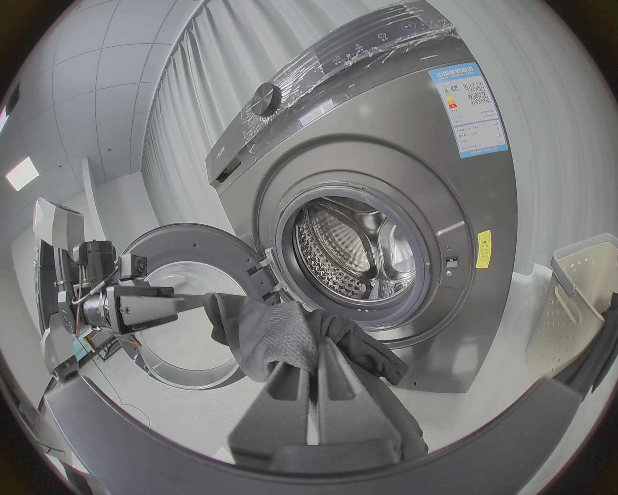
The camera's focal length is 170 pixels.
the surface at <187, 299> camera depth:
19.9 cm
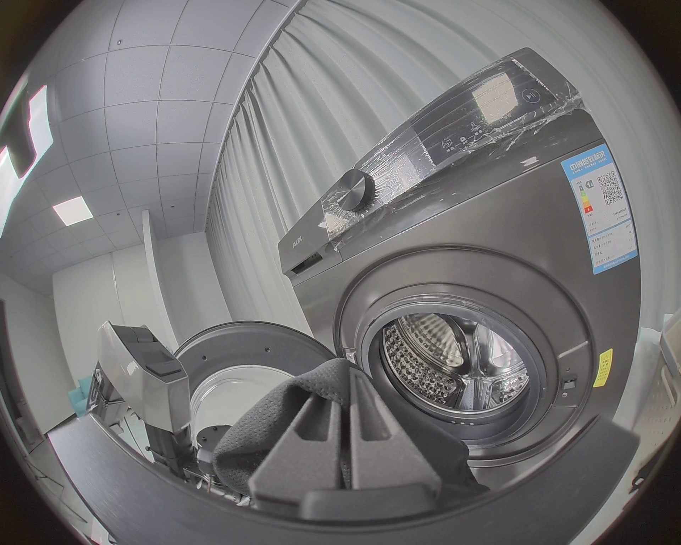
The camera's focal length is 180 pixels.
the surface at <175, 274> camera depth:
305.5 cm
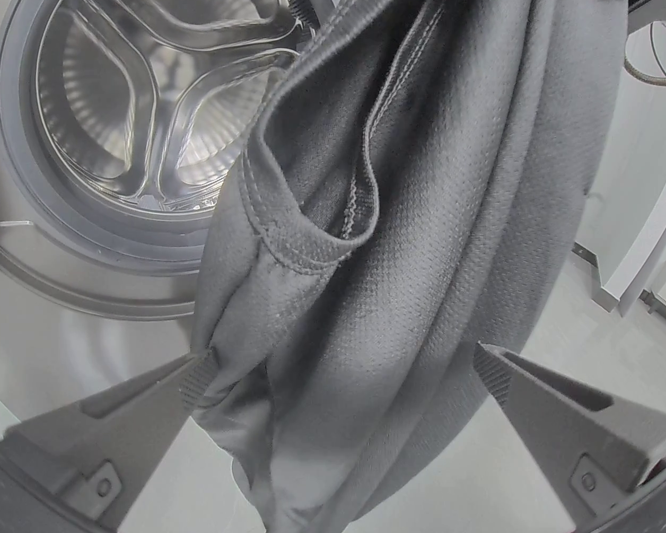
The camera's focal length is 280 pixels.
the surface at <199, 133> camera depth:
42.9 cm
